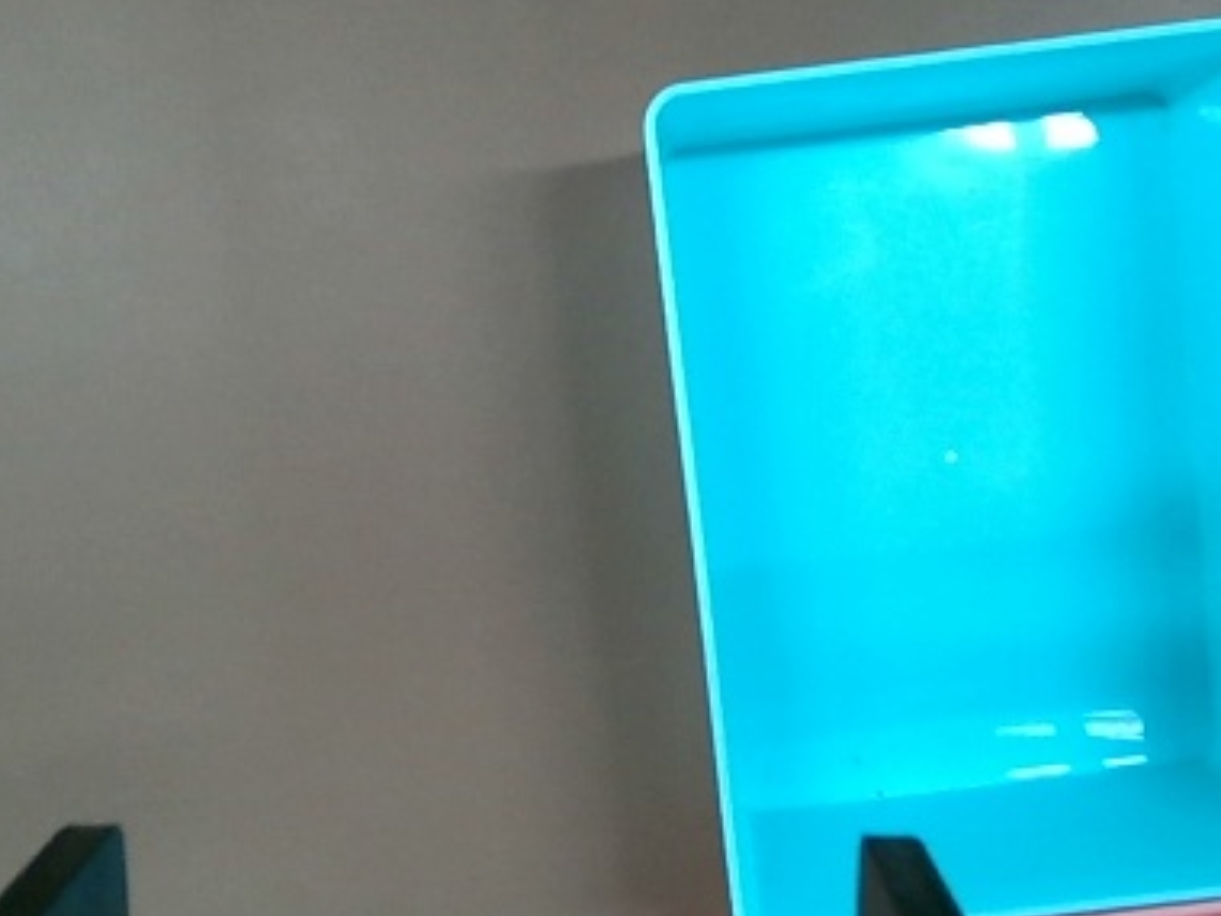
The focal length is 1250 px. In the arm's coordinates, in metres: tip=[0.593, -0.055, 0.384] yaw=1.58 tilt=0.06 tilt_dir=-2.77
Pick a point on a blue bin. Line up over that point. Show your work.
Blue bin: at (1004, 300)
Spot straight below the gripper: (573, 494)
Error right in the picture ≈ 0.187 m
Error up in the picture ≈ 0.082 m
Picture right, in the arm's axes = (cos(yaw), sin(yaw)) = (cos(1.58), sin(1.58)) = (-0.009, 1.000)
Picture up, in the arm's axes = (-sin(yaw), cos(yaw)) = (-1.000, -0.009)
Move = error right · picture right + error up · picture up = 0.187 · (-0.009, 1.000) + 0.082 · (-1.000, -0.009) = (-0.084, 0.186) m
Goal = tip + move = (0.593, -0.055) + (-0.084, 0.186) = (0.509, 0.131) m
Distance to move = √((-0.084)² + 0.186²) = 0.204 m
Lined up before the move (within 0.02 m)? 0.204 ≥ 0.02, so no
